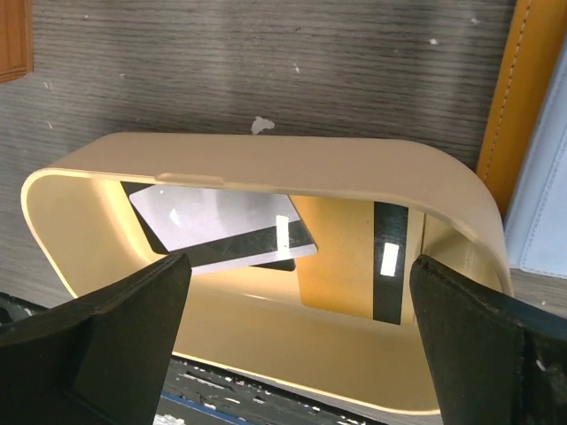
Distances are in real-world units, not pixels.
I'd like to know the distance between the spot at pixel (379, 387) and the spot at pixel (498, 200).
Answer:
About 3.7 inches apart.
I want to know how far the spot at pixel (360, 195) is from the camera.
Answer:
4.0 inches or so.
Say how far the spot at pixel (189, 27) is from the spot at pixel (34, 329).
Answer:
Just about 4.3 inches.
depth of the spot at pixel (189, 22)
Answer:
Estimated at 5.4 inches.
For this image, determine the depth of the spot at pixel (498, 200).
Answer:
4.9 inches from the camera.
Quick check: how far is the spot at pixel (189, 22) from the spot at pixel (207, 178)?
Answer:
Roughly 2.4 inches in a straight line.
